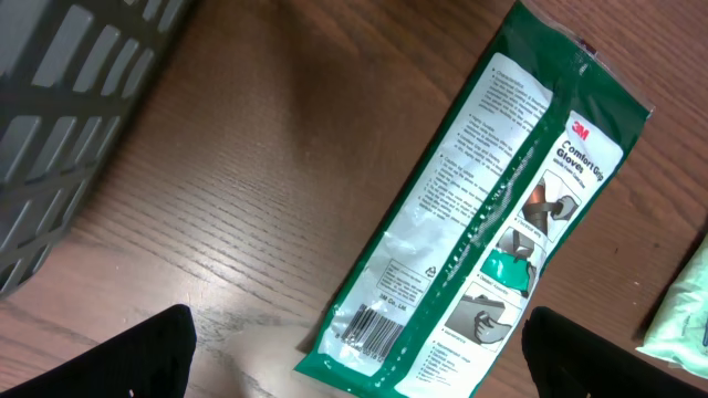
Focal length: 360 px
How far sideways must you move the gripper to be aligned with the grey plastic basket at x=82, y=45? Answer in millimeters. Estimate: 87 mm left.
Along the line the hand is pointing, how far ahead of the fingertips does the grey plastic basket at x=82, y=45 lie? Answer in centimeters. Approx. 5 cm.
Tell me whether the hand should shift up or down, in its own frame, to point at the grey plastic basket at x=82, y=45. Move the gripper up.
